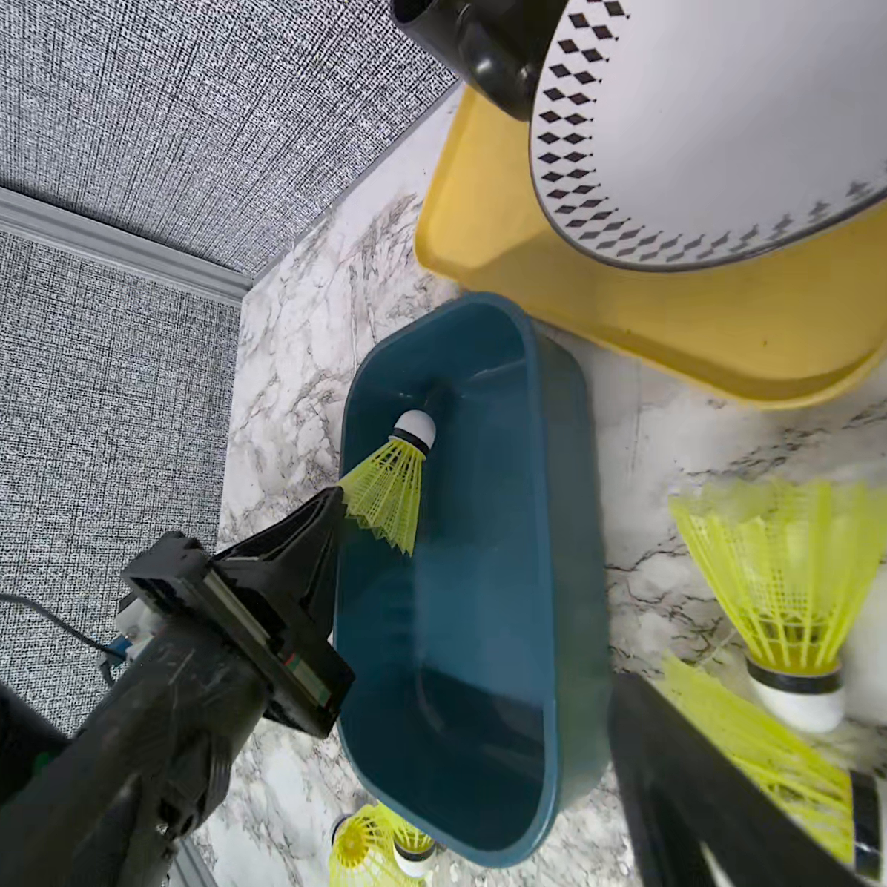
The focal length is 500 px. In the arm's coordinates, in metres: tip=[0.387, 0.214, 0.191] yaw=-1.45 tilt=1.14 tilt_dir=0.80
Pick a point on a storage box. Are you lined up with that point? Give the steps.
Storage box: pixel (564, 538)
Going straight down, the gripper lands at: (757, 662)
Offset right in the image ≈ -0.047 m
Offset up in the image ≈ 0.046 m
Image right, in the arm's axes = (cos(yaw), sin(yaw)) = (cos(-1.45), sin(-1.45)) = (0.121, -0.993)
Image up, in the arm's axes = (-sin(yaw), cos(yaw)) = (0.993, 0.121)
Move = offset right × image right + offset up × image up = -0.047 × (0.121, -0.993) + 0.046 × (0.993, 0.121) = (0.040, 0.052) m
New position = tip + move = (0.387, 0.214) + (0.040, 0.052) = (0.427, 0.266) m
Length of the move = √(0.040² + 0.052²) = 0.066 m
Lined up (within 0.02 m)? 0.066 ≥ 0.02, so no
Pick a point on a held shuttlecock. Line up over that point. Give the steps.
Held shuttlecock: pixel (388, 482)
Going straight down, the gripper lands at: (757, 662)
Offset right in the image ≈ -0.150 m
Offset up in the image ≈ 0.085 m
Image right, in the arm's axes = (cos(yaw), sin(yaw)) = (cos(-1.45), sin(-1.45)) = (0.121, -0.993)
Image up, in the arm's axes = (-sin(yaw), cos(yaw)) = (0.993, 0.121)
Move = offset right × image right + offset up × image up = -0.150 × (0.121, -0.993) + 0.085 × (0.993, 0.121) = (0.066, 0.159) m
New position = tip + move = (0.387, 0.214) + (0.066, 0.159) = (0.453, 0.373) m
Length of the move = √(0.066² + 0.159²) = 0.172 m
Lined up already (within 0.02 m)? 0.172 ≥ 0.02, so no
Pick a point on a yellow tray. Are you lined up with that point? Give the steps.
Yellow tray: pixel (655, 328)
Going straight down, the gripper lands at: (757, 662)
Offset right in the image ≈ -0.012 m
Offset up in the image ≈ 0.140 m
Image right, in the arm's axes = (cos(yaw), sin(yaw)) = (cos(-1.45), sin(-1.45)) = (0.121, -0.993)
Image up, in the arm's axes = (-sin(yaw), cos(yaw)) = (0.993, 0.121)
Move = offset right × image right + offset up × image up = -0.012 × (0.121, -0.993) + 0.140 × (0.993, 0.121) = (0.138, 0.029) m
New position = tip + move = (0.387, 0.214) + (0.138, 0.029) = (0.525, 0.243) m
Length of the move = √(0.138² + 0.029²) = 0.141 m
Lined up (within 0.02 m)? 0.141 ≥ 0.02, so no
